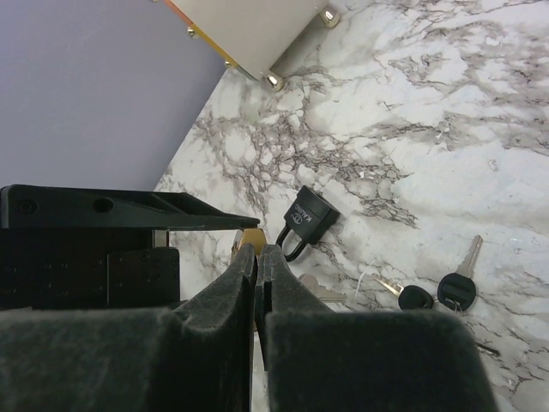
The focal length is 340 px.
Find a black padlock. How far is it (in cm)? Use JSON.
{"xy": [306, 219], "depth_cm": 37.4}
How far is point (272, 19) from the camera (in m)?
0.448
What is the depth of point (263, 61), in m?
0.501
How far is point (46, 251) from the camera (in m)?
0.175
